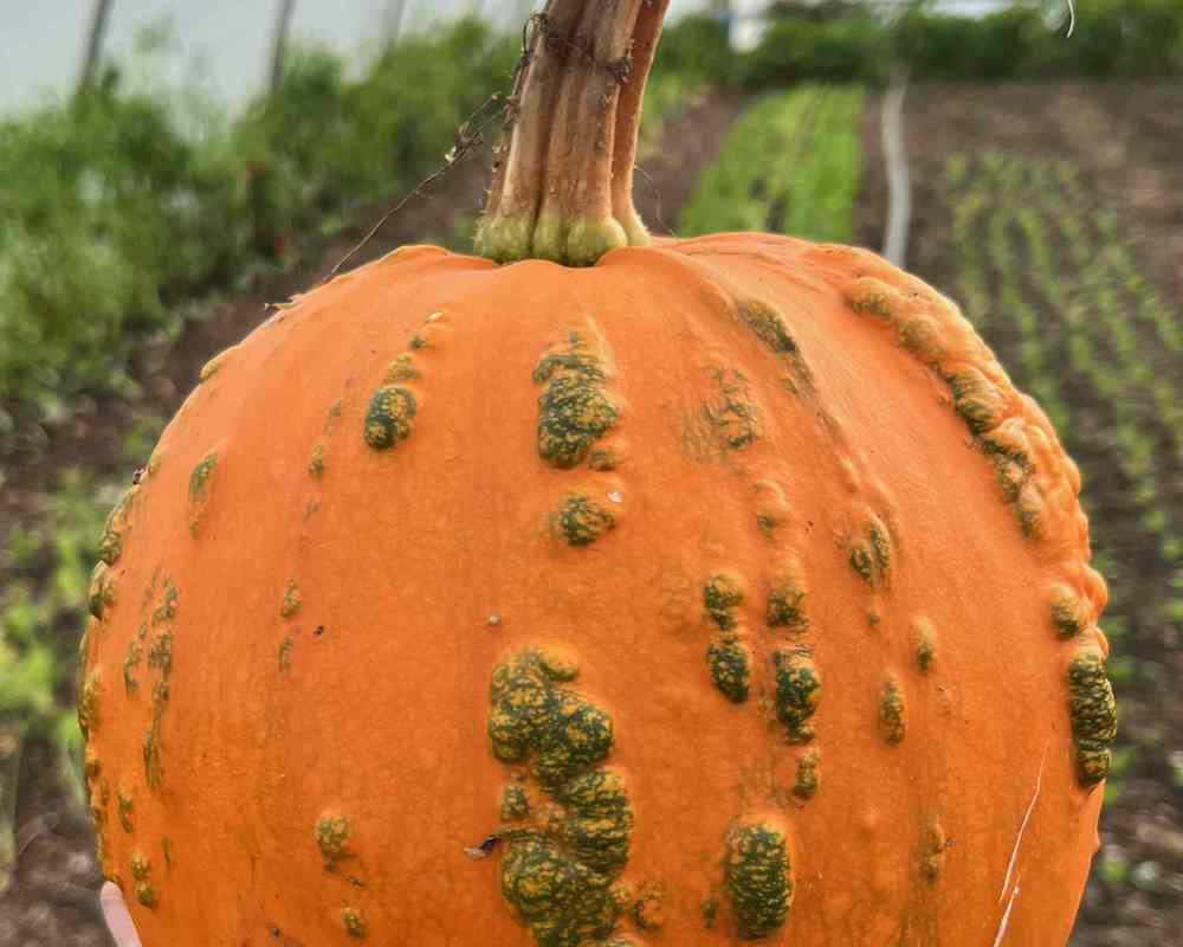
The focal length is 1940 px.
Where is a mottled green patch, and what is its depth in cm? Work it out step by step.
Location: (160, 689)
Endpoints: (150, 786), (169, 580)
Size in the image = √((169 - 150)² + (786 - 580)²) = 207 px
Actual size ≈ 4.8 cm
Distance = focal length × actual size / size in the image = 1940 × 4.8 / 207 = 45.0 cm
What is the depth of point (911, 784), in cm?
44.4
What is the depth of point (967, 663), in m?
0.45
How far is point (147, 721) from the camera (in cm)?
45.2
